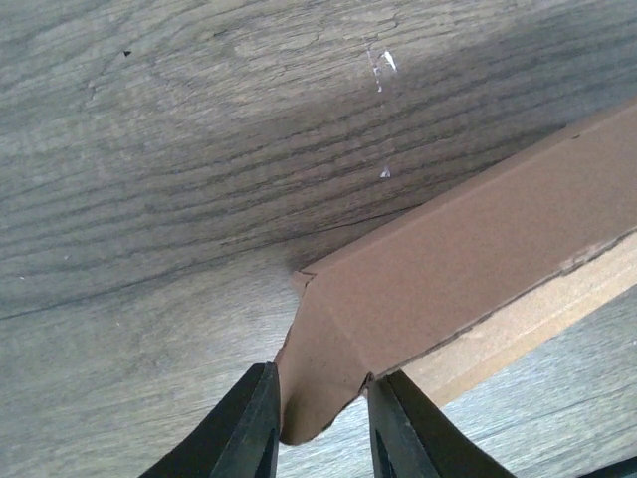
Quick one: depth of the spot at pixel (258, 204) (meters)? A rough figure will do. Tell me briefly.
The camera is 0.21 meters from the spot at pixel (258, 204).
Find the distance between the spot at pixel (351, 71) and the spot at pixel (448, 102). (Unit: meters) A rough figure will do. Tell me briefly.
0.06 meters or so.
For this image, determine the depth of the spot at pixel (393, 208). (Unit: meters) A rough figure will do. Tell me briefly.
Close to 0.22 meters.
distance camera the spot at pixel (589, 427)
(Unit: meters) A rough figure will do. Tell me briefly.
The spot at pixel (589, 427) sits about 0.23 meters away.
